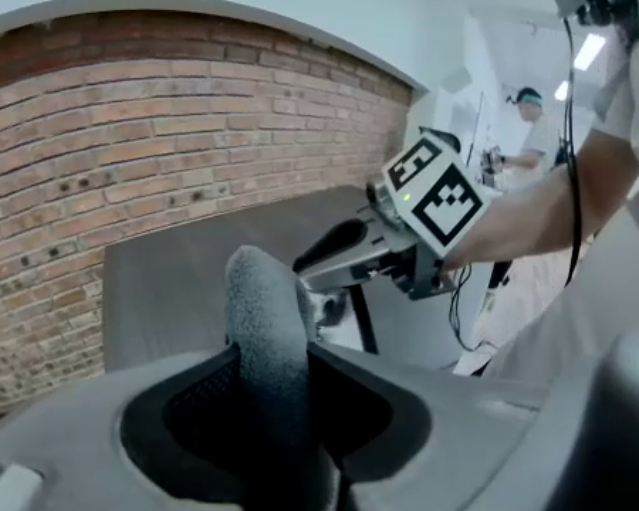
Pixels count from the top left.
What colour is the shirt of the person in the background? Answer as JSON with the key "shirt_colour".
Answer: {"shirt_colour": "white"}
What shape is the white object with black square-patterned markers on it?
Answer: A cube
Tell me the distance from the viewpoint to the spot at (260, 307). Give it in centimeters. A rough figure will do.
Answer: 10cm
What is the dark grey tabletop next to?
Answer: The dark grey tabletop is next to a brick wall.
